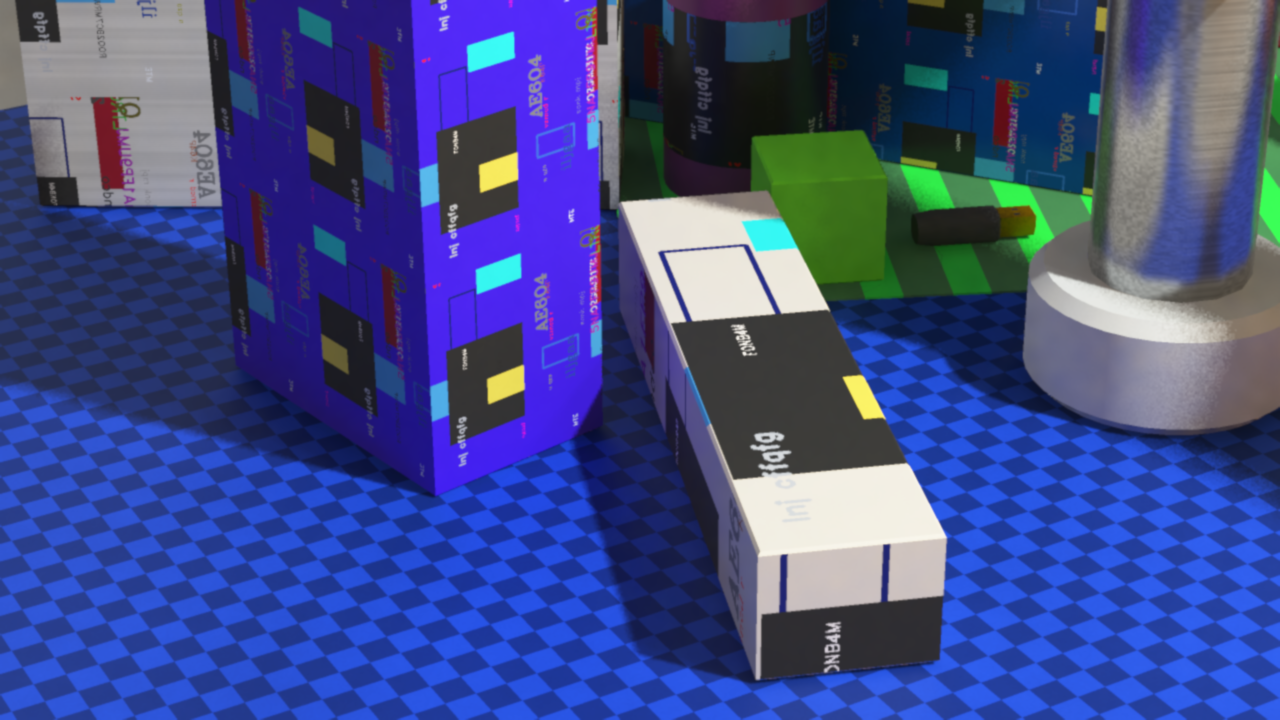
Q1. Need the farther of the block located at (827, 200) and the box located at (779, 441) from the camera.
A1. the block

Q2. Distance of the plug located at (971, 224) relative to the block located at (827, 200)?
A2. 5.8cm

Q3. Find the depth of pixel (672, 470).
A3. 74.3cm

Q4. Need depth of pixel (604, 31) from the camera.
A4. 85.8cm

Q5. Is the plug located at (971, 224) or pixel (330, 285) the nearer one?
A5. pixel (330, 285)

Q6. Find the depth of pixel (1058, 554).
A6. 70.4cm

Q7. Find the depth of pixel (762, 234).
A7. 78.8cm

